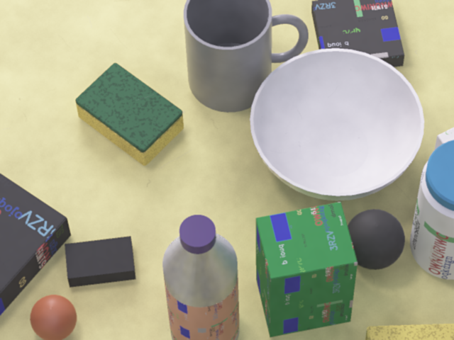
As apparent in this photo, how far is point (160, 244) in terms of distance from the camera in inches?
57.90

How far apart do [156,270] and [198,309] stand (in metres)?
0.153

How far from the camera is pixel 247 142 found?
5.006 feet

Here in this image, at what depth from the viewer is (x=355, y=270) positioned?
1332 mm

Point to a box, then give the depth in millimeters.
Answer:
(305,268), 1318 millimeters

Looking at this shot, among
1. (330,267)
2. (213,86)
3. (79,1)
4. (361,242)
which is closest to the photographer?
(330,267)

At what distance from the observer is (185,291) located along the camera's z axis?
1290 millimetres

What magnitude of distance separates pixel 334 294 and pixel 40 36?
0.445m

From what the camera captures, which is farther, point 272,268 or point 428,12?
point 428,12

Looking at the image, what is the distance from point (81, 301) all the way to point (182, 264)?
19.8 cm

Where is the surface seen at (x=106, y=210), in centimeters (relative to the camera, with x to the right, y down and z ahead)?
(-11.6, 3.9, 149.0)

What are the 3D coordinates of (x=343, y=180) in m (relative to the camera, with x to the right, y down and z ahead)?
(0.113, 0.010, 1.497)

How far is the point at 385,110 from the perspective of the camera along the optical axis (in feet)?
4.989

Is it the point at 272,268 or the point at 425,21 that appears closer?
the point at 272,268

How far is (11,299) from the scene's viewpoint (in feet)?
4.722

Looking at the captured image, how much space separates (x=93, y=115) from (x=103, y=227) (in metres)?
0.114

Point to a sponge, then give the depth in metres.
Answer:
(130,113), 1.507 metres

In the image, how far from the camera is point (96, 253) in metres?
1.446

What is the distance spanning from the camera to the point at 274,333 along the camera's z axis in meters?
1.414
